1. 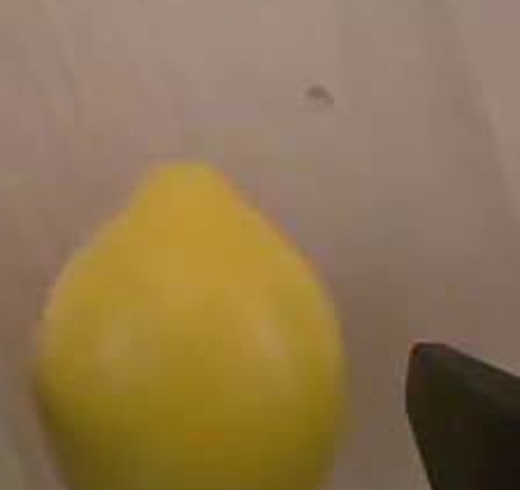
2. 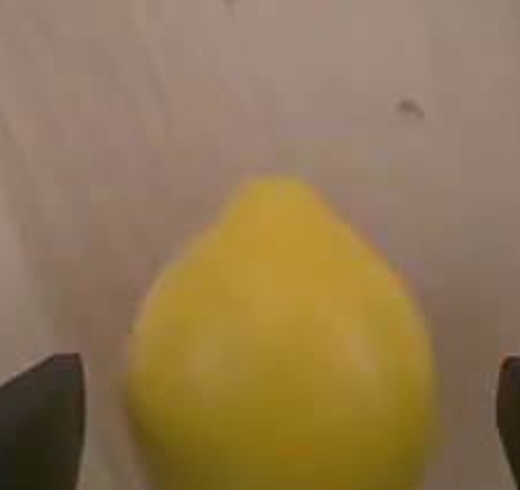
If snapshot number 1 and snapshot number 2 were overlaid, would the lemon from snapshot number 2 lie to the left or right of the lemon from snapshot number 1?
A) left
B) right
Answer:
B
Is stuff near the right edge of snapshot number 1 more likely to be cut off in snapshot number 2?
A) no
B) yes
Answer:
B
